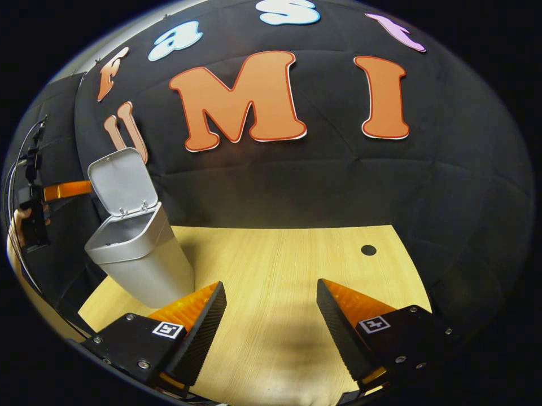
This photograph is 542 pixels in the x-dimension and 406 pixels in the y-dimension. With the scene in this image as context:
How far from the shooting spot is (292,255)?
61.7cm

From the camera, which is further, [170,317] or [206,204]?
[206,204]

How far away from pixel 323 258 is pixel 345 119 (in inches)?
19.61

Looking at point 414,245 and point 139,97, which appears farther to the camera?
point 414,245

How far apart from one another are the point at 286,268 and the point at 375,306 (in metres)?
0.51

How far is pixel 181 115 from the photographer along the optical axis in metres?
0.47

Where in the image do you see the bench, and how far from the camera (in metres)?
(285, 265), 0.579 metres

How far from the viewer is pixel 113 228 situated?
0.40 m

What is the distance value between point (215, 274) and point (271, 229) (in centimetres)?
32.2

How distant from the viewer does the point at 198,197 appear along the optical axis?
677mm

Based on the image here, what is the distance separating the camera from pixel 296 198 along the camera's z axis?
625mm

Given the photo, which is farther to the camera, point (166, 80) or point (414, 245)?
point (414, 245)

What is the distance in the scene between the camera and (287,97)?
1.358 feet

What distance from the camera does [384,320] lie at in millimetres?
64

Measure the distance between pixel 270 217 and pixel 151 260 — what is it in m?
0.46

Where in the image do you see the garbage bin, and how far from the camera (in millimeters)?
(144,265), 325 millimeters

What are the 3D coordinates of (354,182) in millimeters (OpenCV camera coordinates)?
(272, -77, 556)

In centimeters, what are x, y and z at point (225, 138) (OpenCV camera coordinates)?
(-13.4, -22.1, 51.1)

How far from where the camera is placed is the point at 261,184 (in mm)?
606
